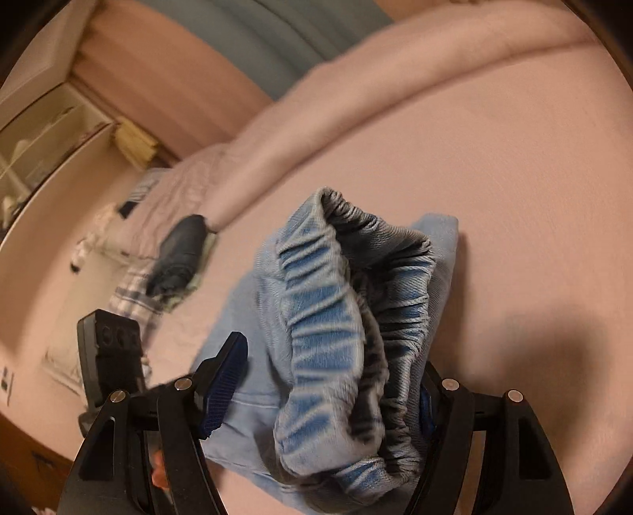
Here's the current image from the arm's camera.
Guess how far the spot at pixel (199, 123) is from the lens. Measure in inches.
approximately 46.7 in

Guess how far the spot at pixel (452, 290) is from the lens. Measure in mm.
approximately 154 mm

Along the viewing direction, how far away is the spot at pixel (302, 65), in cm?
approximately 87.9 cm

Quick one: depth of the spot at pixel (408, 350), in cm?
approximately 8.9 cm

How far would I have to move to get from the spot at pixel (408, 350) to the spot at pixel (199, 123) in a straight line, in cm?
approximately 162.9 cm

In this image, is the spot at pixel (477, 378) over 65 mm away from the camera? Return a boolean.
true

